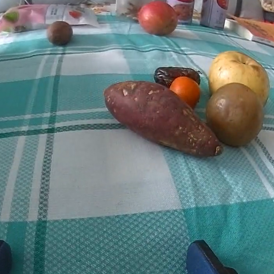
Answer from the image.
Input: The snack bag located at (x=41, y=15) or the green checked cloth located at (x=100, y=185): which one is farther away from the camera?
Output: The more distant is the snack bag.
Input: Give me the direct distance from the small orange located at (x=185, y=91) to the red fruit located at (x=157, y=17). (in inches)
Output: ~9.8 in
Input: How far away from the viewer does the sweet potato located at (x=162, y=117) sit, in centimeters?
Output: 15.6 cm from the camera.
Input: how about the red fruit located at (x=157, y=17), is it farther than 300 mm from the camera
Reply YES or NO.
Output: YES
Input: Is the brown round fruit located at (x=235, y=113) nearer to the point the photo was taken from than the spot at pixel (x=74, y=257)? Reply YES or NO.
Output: NO
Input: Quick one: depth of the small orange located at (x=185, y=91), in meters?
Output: Close to 0.195 m.
